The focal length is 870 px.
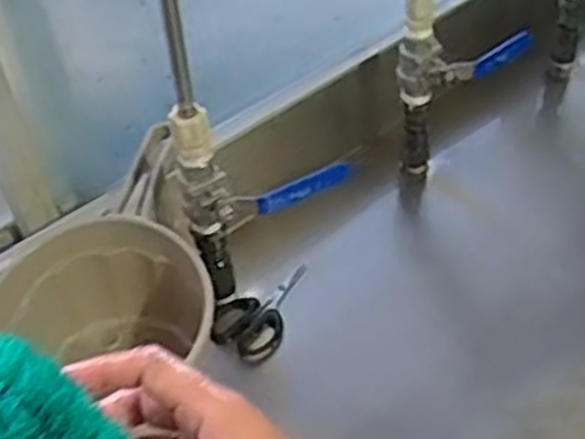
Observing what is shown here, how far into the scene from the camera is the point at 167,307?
73.5 centimetres

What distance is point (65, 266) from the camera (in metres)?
0.720

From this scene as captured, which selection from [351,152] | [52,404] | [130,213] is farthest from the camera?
[351,152]

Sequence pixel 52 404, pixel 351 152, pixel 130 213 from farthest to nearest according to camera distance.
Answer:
pixel 351 152 → pixel 130 213 → pixel 52 404

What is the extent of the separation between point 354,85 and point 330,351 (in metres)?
0.294

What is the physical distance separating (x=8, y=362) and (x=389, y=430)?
41.2 cm

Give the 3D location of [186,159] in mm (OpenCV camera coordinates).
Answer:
(-79, -44, 658)

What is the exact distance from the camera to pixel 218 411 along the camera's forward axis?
348 millimetres

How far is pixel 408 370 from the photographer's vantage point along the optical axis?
0.939 metres

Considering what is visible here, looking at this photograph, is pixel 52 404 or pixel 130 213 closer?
pixel 52 404

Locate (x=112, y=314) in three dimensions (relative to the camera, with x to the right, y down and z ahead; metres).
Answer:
(-0.152, 0.082, 0.746)

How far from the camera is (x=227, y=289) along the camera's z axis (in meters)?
0.763

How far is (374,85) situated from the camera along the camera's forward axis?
34.37 inches

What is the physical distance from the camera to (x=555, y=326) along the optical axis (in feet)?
2.808

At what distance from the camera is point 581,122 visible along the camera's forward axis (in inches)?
39.23

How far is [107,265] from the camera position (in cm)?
73.1

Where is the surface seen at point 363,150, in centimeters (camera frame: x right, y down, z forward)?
(7.5, -7.2, 91.4)

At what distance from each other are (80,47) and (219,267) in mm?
219

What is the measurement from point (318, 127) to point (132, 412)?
55.7cm

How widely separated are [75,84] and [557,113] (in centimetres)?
55.1

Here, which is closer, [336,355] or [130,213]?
[130,213]

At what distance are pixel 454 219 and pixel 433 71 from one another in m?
0.179
